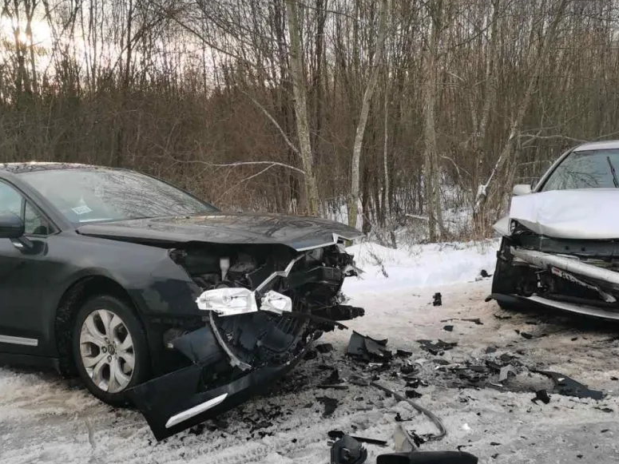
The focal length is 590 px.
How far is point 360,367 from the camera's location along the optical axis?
4.49m

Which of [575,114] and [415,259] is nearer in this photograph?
[415,259]

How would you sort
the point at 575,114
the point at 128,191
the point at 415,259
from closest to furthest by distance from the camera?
the point at 128,191
the point at 415,259
the point at 575,114

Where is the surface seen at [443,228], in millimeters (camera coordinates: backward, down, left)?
(-12997, -70, -2939)

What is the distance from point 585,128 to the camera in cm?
1672

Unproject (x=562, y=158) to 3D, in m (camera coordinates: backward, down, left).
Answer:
(-6.96, -0.86, -2.96)

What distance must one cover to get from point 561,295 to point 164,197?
3.52 meters

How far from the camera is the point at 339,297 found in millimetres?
4419

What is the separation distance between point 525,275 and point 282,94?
9480 mm

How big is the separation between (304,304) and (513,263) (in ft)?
8.09

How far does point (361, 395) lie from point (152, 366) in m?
1.39

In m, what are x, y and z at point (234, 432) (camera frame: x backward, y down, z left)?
(-3.45, 1.18, 0.44)

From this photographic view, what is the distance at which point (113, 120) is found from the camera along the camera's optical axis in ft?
48.8

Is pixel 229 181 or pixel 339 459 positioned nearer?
pixel 339 459

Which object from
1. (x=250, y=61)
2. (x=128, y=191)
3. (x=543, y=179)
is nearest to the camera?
(x=128, y=191)

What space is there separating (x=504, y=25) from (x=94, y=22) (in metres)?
9.95

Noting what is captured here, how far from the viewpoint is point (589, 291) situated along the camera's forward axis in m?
5.03

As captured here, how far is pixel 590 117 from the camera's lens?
16835 mm

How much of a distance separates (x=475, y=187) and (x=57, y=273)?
1163 centimetres

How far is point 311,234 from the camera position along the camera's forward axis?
3.80 meters

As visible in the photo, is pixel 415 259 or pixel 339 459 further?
pixel 415 259

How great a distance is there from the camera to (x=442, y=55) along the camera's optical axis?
1306 centimetres

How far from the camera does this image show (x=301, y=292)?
13.0ft
